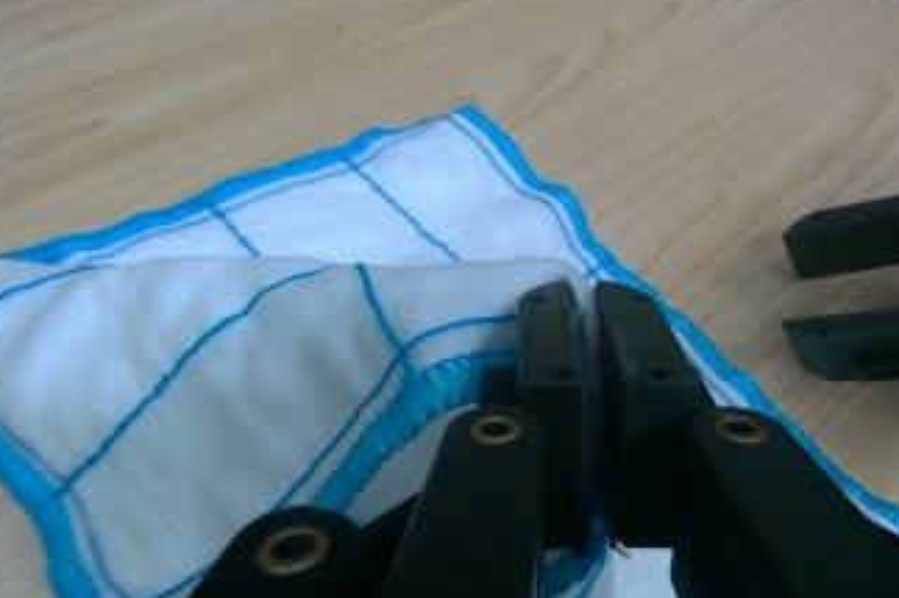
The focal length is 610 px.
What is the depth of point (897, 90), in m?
0.293
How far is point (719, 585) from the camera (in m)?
0.065
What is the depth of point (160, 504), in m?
0.146
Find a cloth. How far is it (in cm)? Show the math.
Pixel: (212, 360)
Edge pixels: (7, 484), (530, 171)
Apparent size = √((530 − 7)² + (484 − 171)²) = 610 px
Actual size ≈ 17.1 cm
Depth = focal length × actual size / apparent size = 610 × 17.1 / 610 = 17.1 cm
